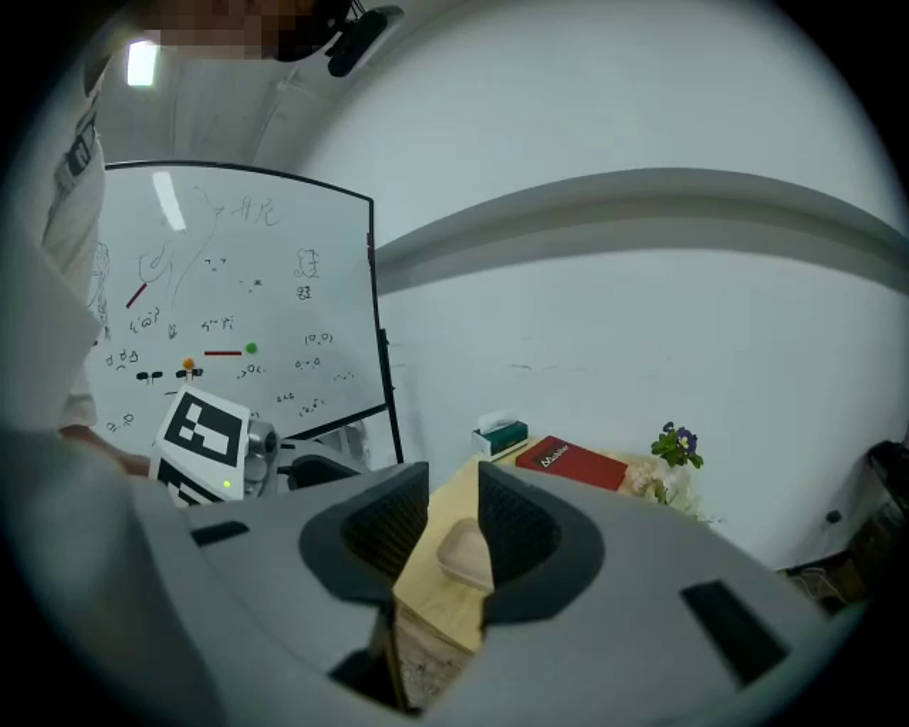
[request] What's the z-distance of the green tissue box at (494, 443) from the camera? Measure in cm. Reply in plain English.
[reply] I'd say 55.1 centimeters.
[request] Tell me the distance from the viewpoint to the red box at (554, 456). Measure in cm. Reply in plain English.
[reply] 49.8 centimeters.
